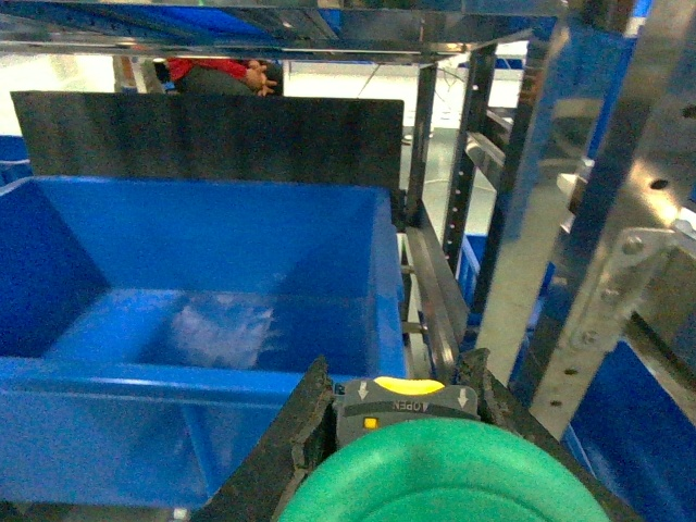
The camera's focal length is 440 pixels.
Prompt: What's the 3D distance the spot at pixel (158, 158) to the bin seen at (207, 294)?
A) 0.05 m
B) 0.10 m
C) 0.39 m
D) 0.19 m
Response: D

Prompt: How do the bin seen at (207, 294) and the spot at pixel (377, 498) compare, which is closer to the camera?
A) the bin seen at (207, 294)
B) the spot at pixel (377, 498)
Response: B

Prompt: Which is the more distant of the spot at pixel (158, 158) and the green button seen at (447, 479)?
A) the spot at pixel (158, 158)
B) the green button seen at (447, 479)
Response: A

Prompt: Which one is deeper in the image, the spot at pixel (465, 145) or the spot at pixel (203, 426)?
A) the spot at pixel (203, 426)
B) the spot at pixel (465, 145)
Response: B

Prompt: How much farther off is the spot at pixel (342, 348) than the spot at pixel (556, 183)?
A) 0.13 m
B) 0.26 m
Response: B

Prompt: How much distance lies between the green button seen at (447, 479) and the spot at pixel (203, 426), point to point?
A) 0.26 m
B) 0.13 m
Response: A

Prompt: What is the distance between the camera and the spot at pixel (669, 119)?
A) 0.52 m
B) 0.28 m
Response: B

